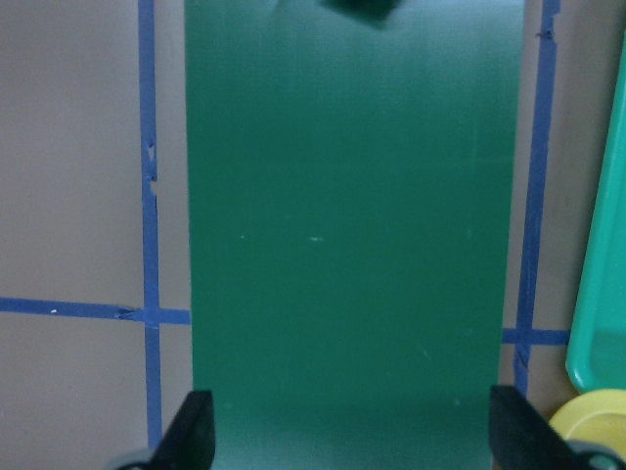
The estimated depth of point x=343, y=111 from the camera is 205 mm.
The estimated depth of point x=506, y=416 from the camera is 132 mm.
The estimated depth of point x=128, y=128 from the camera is 285 mm.
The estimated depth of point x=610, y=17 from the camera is 254 mm.
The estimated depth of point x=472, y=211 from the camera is 206 mm.
